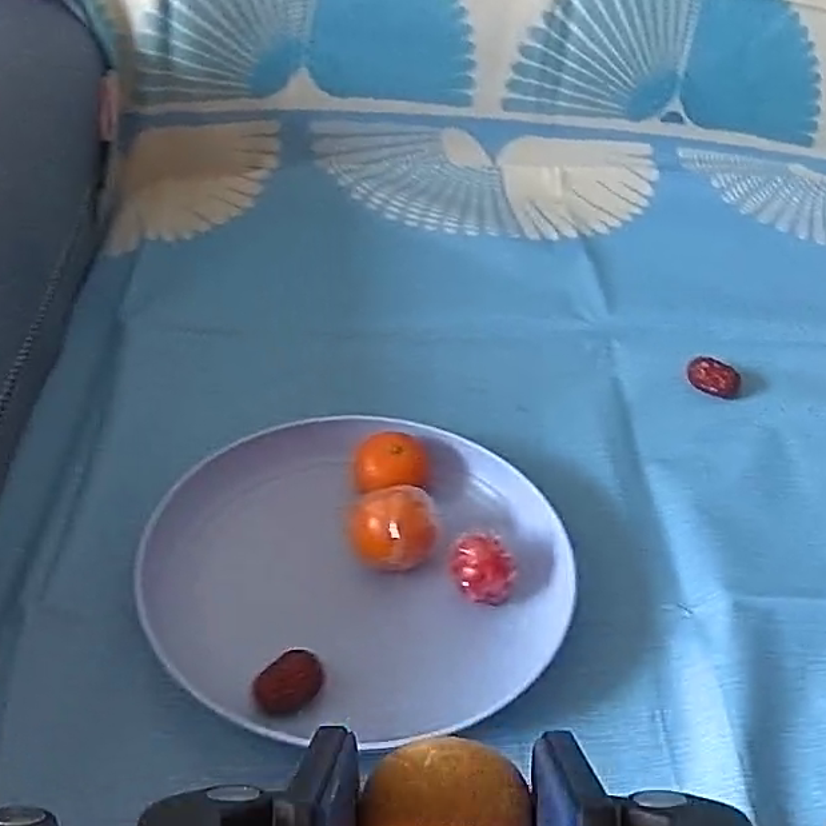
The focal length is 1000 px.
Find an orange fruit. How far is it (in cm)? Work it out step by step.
Location: (394, 521)
Edge pixels: (348, 538), (435, 521)
Span in the image = sqrt((435 - 348)^2 + (538 - 521)^2) = 89 px
Real span: about 4.1 cm
Depth = focal length * real span / span in the image = 1000 * 4.1 / 89 = 46.1 cm
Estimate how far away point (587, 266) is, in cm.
67.8
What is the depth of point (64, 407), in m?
0.549
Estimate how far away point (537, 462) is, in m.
0.544
